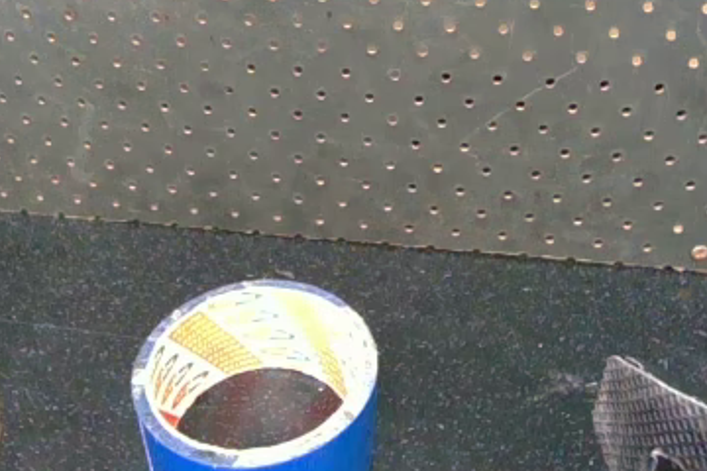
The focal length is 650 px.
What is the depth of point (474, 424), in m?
0.270
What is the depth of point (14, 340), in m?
0.319
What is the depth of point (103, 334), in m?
0.322
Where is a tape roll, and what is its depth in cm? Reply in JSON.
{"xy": [256, 362], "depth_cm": 28.6}
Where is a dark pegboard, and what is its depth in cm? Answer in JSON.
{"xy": [541, 38], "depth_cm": 31.1}
